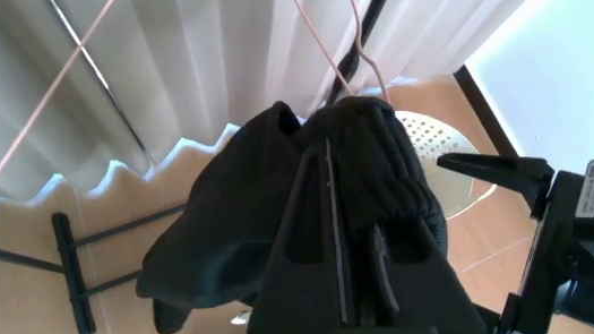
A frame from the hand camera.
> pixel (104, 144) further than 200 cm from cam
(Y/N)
N
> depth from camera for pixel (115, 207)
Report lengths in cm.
Approx. 130.5 cm
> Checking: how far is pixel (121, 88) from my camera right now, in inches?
Approx. 34.7 in
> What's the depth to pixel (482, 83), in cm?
Approx. 162.4 cm
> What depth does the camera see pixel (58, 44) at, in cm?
Approx. 69.1 cm
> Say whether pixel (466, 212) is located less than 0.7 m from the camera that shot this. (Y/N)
N
